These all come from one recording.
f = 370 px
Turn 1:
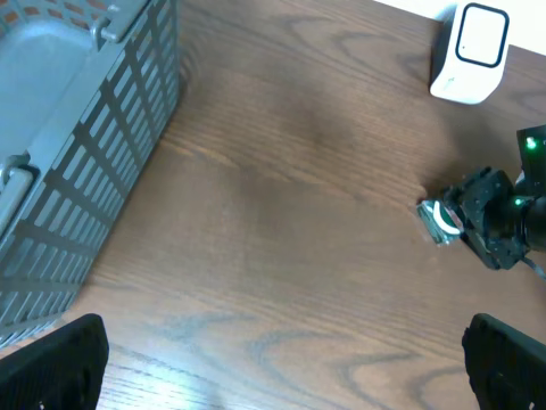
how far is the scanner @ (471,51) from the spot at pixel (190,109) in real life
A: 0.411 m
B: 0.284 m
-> A: 0.411 m
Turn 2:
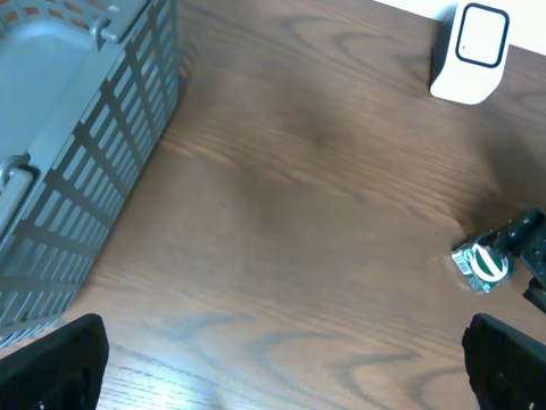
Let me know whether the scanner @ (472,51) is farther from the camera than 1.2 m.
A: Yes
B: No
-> B: No
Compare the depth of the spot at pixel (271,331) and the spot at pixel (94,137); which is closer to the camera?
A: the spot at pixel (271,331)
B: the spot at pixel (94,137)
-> B: the spot at pixel (94,137)
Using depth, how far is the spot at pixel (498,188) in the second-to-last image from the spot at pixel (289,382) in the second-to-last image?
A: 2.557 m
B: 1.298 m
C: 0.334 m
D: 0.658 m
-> C: 0.334 m
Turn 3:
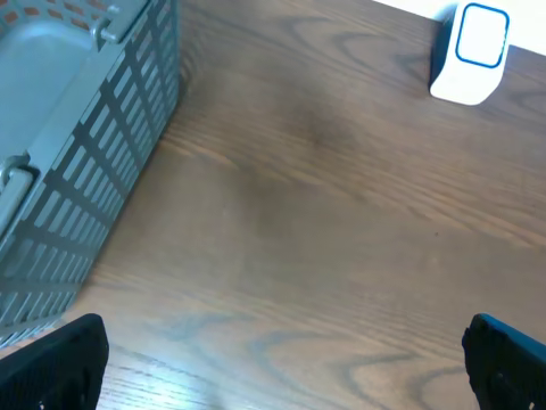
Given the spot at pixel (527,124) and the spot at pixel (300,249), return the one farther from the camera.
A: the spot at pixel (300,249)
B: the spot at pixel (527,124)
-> B: the spot at pixel (527,124)
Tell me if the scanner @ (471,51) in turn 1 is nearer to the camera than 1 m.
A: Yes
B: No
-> A: Yes
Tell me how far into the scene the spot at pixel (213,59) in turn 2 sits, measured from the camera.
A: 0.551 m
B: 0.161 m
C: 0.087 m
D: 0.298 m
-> A: 0.551 m
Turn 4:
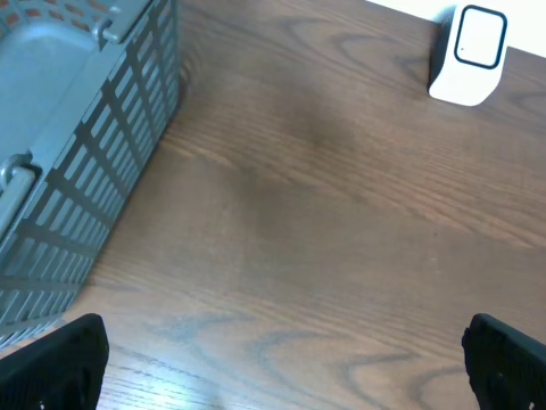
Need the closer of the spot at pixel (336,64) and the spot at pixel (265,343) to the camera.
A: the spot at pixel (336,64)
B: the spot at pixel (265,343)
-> B: the spot at pixel (265,343)
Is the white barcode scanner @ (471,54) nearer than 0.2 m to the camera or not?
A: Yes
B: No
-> B: No
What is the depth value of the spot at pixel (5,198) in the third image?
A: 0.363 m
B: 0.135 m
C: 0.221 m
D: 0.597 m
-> C: 0.221 m
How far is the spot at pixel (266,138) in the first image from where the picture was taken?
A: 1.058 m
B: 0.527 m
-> B: 0.527 m
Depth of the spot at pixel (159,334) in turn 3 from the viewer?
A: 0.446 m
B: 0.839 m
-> A: 0.446 m
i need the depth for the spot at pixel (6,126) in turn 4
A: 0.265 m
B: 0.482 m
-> B: 0.482 m
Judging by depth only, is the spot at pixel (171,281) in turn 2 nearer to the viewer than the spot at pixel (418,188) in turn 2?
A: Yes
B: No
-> A: Yes
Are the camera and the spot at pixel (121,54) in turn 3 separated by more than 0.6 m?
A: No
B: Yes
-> A: No
